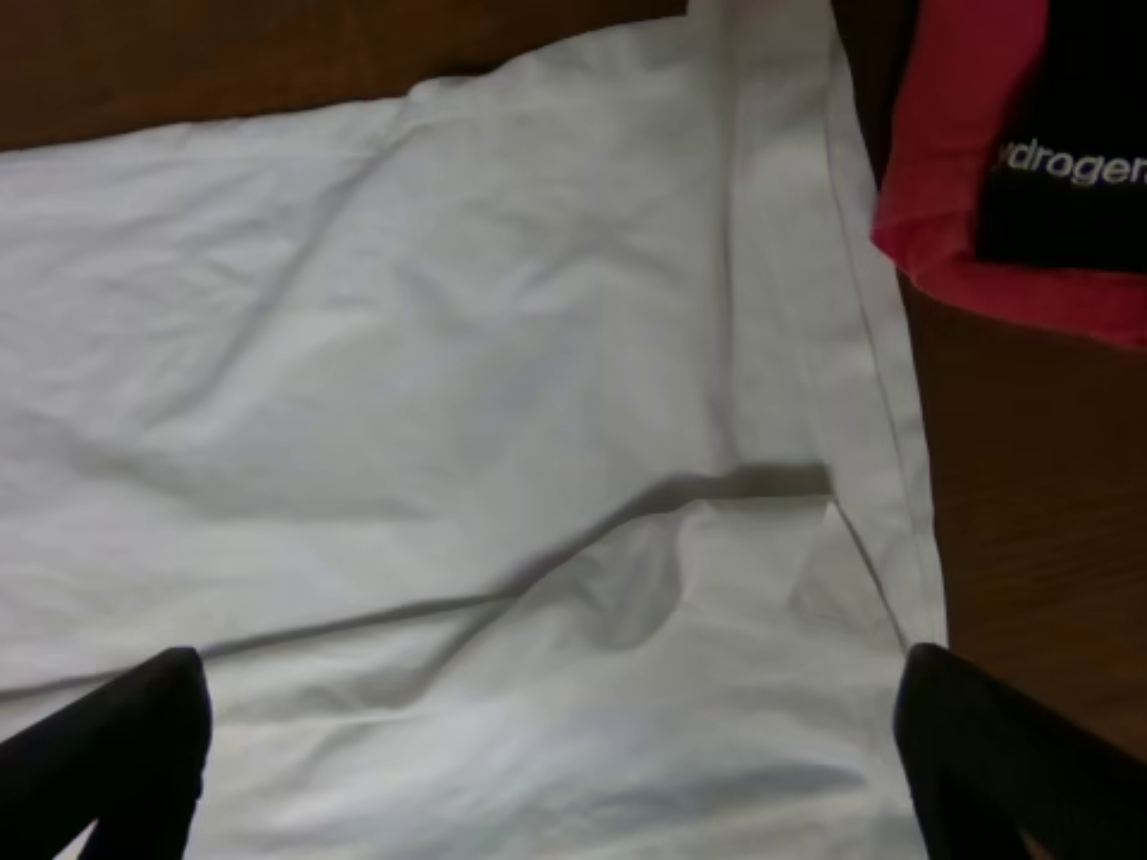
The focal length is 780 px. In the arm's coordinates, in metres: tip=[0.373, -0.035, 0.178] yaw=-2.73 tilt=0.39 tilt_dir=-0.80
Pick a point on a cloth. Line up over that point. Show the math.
Cloth: pixel (976, 48)
Spot straight below the gripper: (624, 490)
Gap right in the image ≈ 0.108 m
Gap up in the image ≈ 0.142 m
Image right, in the arm's axes = (cos(yaw), sin(yaw)) = (cos(-2.73), sin(-2.73)) = (-0.916, -0.400)
Image up, in the arm's axes = (-sin(yaw), cos(yaw)) = (0.400, -0.916)
Move = gap right · image right + gap up · image up = 0.108 · (-0.916, -0.400) + 0.142 · (0.400, -0.916) = (-0.042, -0.173) m
New position = tip + move = (0.373, -0.035) + (-0.042, -0.173) = (0.331, -0.208) m
Length of the move = √((-0.042)² + (-0.173)²) = 0.178 m
Already lined up (within 0.02 m)? 0.178 ≥ 0.02, so no
